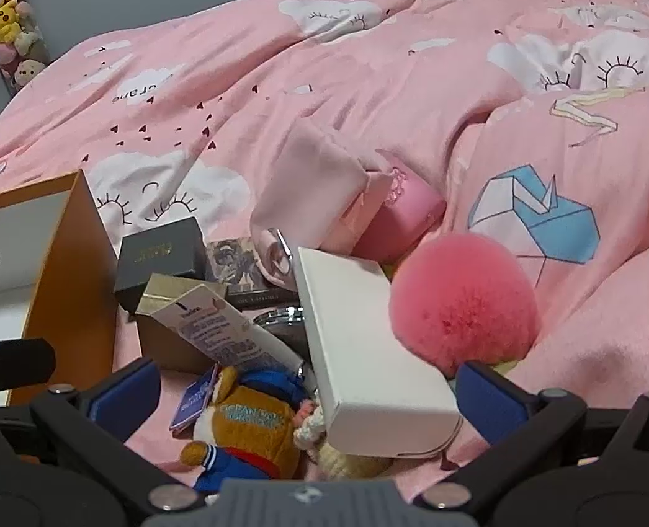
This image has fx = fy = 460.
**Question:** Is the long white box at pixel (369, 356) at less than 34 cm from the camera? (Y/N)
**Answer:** Y.

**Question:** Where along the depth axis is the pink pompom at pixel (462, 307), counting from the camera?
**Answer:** It's about 21.0 cm away.

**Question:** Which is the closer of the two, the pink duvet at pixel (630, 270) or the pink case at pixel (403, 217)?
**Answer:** That would be the pink duvet.

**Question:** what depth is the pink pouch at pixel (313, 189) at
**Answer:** Roughly 32.0 cm.

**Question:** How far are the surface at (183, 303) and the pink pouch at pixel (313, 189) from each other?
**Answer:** My estimate is 11.9 cm.

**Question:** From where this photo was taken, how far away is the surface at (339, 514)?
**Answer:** Maybe 5.2 cm.

